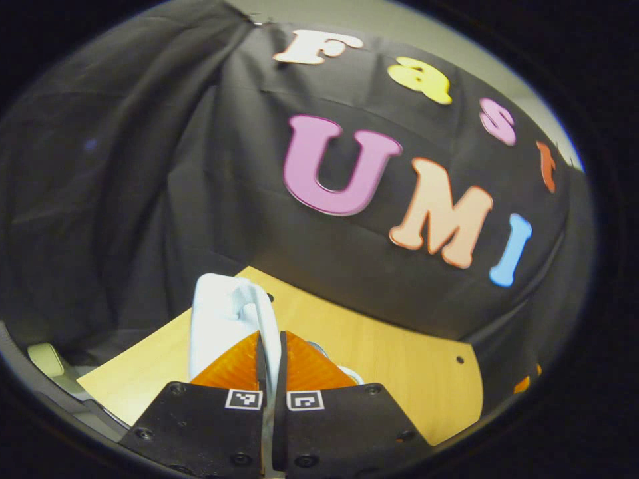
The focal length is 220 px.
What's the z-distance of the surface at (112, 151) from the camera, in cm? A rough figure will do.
Around 32 cm.
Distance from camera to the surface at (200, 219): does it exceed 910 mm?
no
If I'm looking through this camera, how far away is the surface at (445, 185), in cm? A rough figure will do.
I'd estimate 53 cm.
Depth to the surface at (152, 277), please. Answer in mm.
About 672 mm from the camera.
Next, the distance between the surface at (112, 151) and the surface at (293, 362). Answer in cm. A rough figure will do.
Somewhere around 68 cm.
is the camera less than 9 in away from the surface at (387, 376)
no
